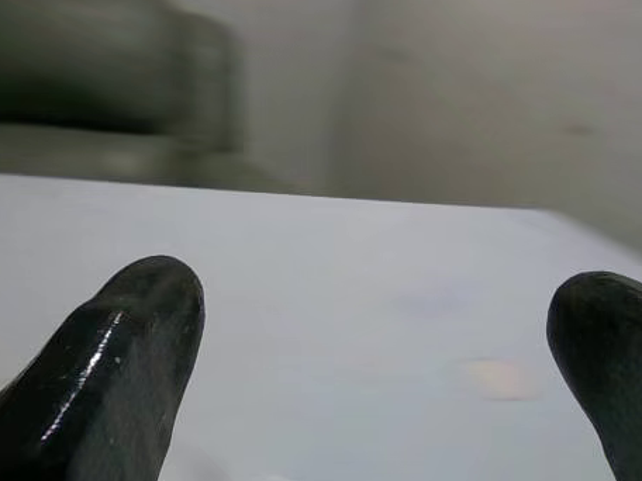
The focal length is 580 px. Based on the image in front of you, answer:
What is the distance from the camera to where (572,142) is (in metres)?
0.964

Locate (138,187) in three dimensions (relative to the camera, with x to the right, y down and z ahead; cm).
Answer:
(-25.7, -7.5, 81.1)

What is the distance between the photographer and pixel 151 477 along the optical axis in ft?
0.262

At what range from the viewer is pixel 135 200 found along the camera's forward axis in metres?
0.782

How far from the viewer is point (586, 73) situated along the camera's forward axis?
0.937 metres

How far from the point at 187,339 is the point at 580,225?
97.0 cm

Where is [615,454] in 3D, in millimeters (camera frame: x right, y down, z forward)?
(44, 32, 82)

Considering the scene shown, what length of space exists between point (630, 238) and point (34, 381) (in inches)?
37.89

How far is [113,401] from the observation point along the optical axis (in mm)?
65

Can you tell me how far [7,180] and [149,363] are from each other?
812mm

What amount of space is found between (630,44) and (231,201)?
66.2 cm

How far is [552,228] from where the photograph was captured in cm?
80.9

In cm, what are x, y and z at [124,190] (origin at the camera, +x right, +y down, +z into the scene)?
(-27.4, -7.0, 80.5)

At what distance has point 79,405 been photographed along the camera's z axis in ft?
0.201

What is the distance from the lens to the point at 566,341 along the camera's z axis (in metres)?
0.095

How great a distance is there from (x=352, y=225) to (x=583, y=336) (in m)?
0.686

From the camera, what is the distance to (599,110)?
91.6 cm
